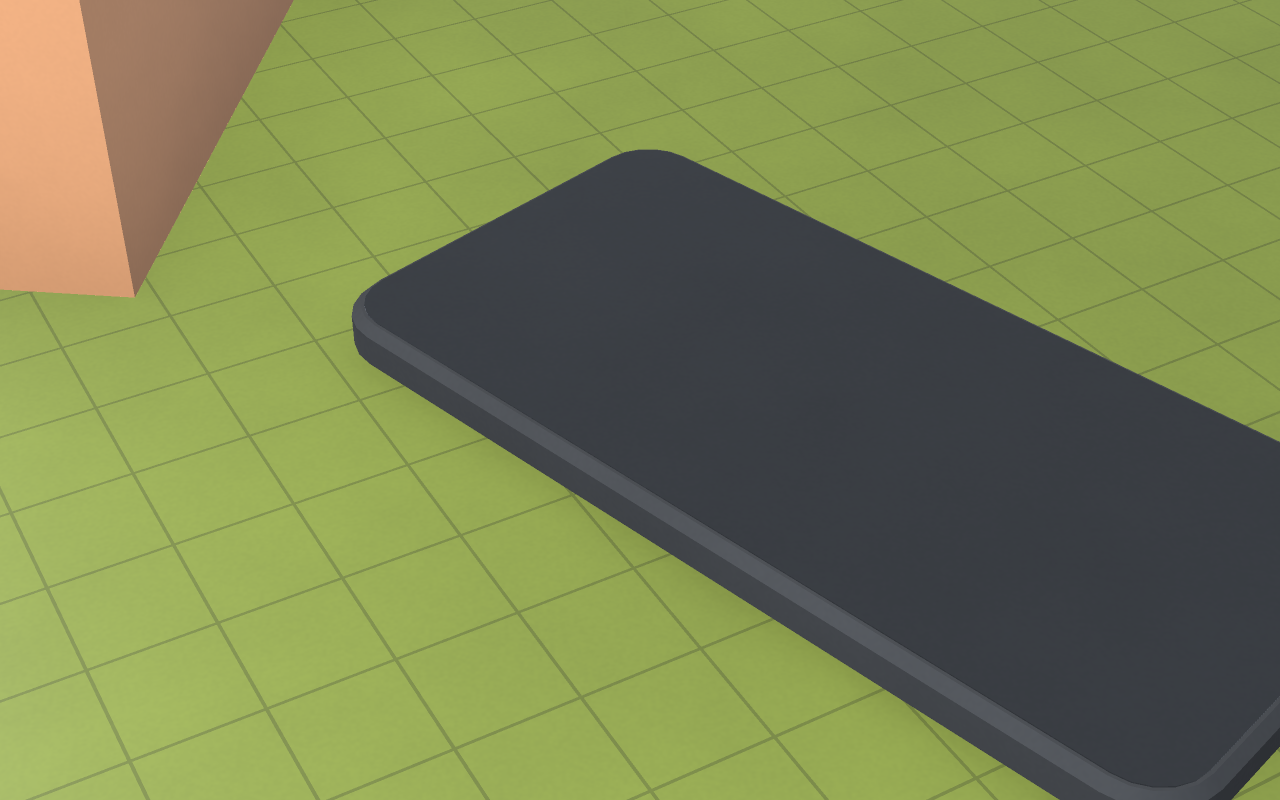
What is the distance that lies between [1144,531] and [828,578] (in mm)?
43

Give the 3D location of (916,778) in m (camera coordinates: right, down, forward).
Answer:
(0.033, 0.045, 0.232)

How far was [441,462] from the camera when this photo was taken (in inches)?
10.98

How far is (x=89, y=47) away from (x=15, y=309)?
0.05 meters

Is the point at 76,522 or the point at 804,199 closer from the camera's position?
the point at 76,522

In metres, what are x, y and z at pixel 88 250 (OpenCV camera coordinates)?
(-0.087, -0.024, 0.307)

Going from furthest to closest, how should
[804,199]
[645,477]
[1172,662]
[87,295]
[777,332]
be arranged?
[804,199], [87,295], [777,332], [645,477], [1172,662]

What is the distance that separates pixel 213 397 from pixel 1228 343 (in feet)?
0.51

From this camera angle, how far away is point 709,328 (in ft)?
0.96

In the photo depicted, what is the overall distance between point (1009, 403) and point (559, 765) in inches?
3.45

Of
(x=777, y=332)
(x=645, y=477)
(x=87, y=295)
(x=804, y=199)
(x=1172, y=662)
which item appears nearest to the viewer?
(x=1172, y=662)

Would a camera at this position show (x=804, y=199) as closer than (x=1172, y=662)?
No

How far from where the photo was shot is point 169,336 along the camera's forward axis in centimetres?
30.3

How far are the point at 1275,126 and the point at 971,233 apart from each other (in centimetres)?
7.1

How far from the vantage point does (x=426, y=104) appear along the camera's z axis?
1.188ft

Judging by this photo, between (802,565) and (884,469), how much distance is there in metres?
0.02

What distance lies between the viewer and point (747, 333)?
0.29 meters

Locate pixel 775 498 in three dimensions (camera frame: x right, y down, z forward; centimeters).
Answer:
(1.8, 1.3, 26.0)

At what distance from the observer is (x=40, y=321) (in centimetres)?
30.6

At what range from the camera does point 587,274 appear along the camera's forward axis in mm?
303

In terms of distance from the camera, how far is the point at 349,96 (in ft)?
1.20

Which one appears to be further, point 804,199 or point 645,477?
point 804,199

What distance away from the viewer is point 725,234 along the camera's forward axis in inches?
12.28
